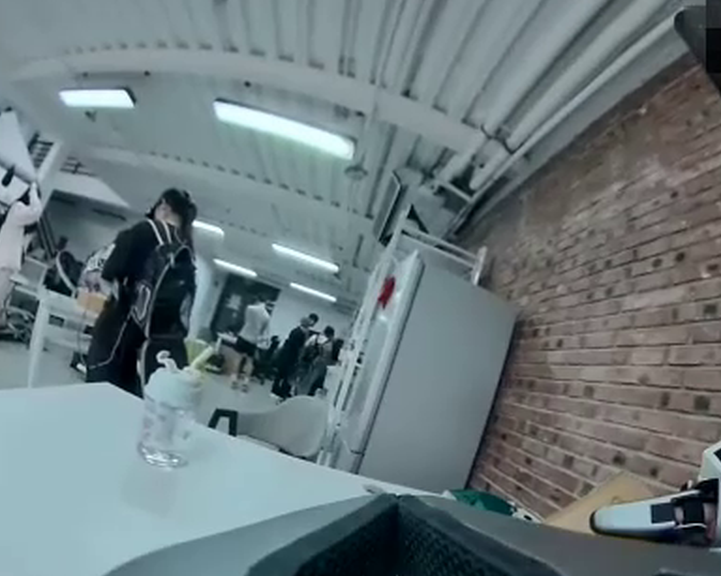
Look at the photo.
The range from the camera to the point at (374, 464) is 95.6 cm.
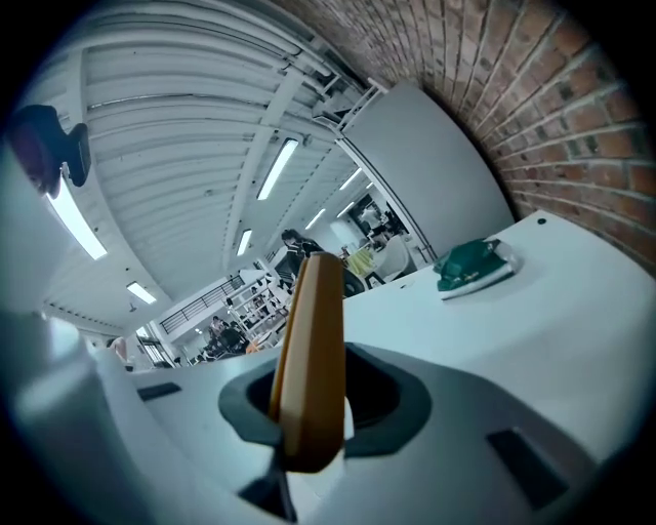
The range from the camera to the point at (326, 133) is 243.4 cm.
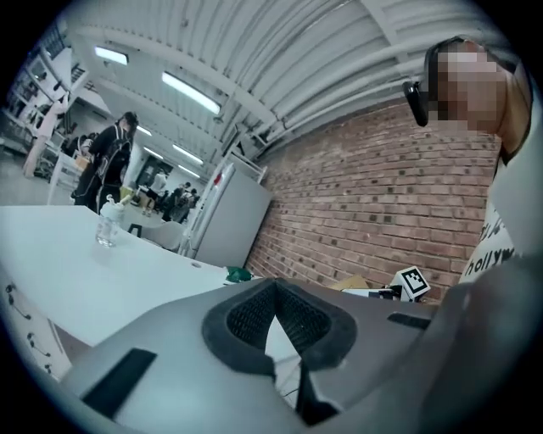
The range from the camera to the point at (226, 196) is 112.2 cm.
